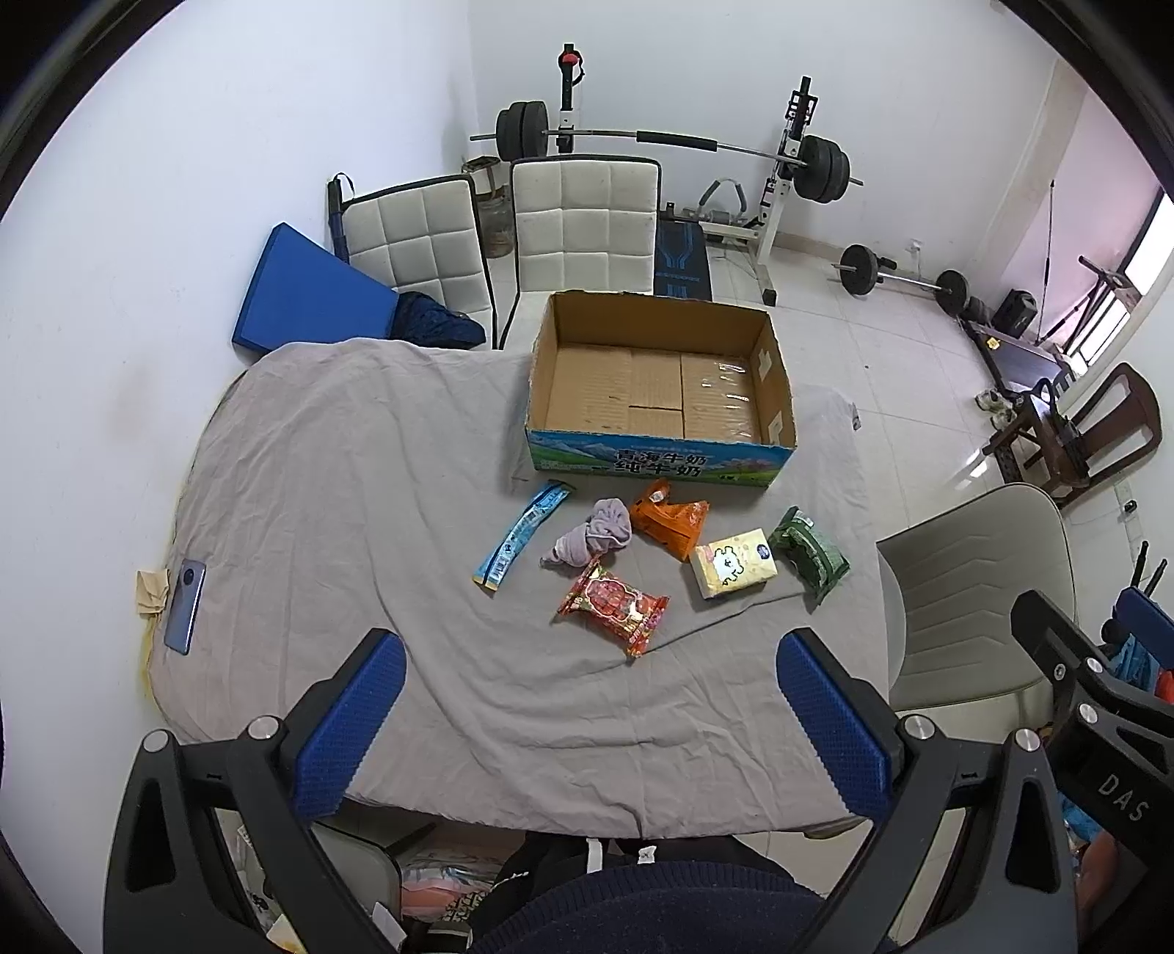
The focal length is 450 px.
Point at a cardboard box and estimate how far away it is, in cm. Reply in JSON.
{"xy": [646, 385], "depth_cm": 62.7}
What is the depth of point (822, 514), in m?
0.544
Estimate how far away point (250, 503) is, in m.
0.525
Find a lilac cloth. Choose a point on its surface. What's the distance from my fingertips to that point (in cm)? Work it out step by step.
Where the fingertips would meet: pixel (590, 614), depth ≈ 13.1 cm
Lilac cloth: pixel (609, 528), depth ≈ 49.8 cm
Forward = object depth - fingertip depth = 49.8 - 13.1 = 36.7 cm
Right of the fingertips ≈ 2.0 cm
Down from the fingertips ≈ 0.0 cm
Straight-line distance = √(forward² + right² + down²) = √(36.7² + 2.0² + 0.0²) = 36.8 cm
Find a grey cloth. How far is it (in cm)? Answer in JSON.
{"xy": [356, 475], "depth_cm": 55.5}
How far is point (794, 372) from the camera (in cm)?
153.6
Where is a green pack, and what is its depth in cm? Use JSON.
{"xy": [817, 558], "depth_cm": 47.9}
